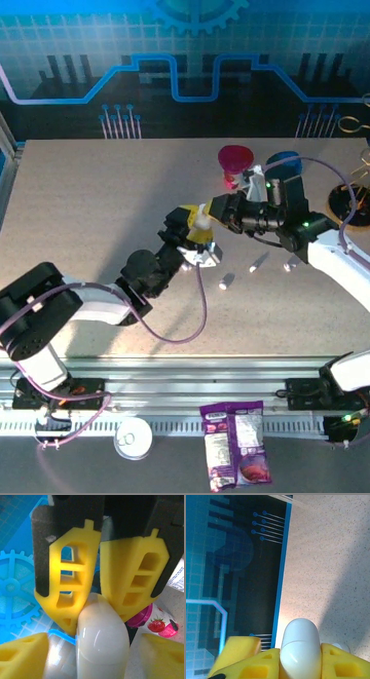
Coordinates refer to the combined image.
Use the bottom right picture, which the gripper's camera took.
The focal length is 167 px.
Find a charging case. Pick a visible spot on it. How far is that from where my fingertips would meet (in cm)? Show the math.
Where the fingertips would meet: pixel (299, 655), depth ≈ 9.3 cm
Charging case: pixel (300, 654), depth ≈ 7.4 cm
Forward = object depth - fingertip depth = 7.4 - 9.3 = -1.9 cm
Right of the fingertips ≈ 0.0 cm
Down from the fingertips ≈ -0.8 cm
Straight-line distance = √(forward² + right² + down²) = √((-1.9)² + 0.0² + (-0.8)²) = 2.1 cm
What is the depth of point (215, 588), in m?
0.652
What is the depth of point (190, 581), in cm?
61.0
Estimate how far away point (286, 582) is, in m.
0.667
